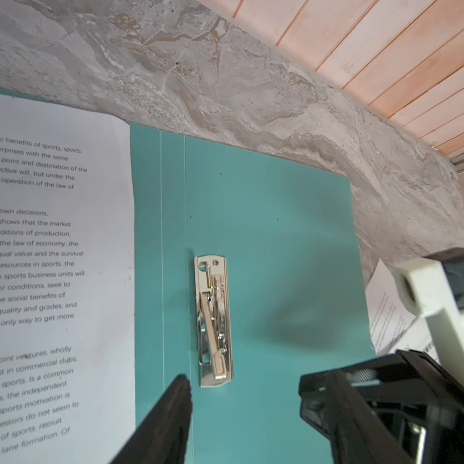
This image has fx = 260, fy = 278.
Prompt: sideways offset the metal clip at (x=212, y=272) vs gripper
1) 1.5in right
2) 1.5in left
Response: 2

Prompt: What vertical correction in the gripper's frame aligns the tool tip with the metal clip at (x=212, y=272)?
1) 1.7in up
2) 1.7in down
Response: 2

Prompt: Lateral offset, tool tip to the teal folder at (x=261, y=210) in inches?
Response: 0.3in right

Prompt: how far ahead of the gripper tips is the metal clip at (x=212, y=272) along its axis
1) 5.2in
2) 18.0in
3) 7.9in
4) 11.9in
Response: 1

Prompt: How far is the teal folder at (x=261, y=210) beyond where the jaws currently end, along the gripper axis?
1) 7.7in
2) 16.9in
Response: 1

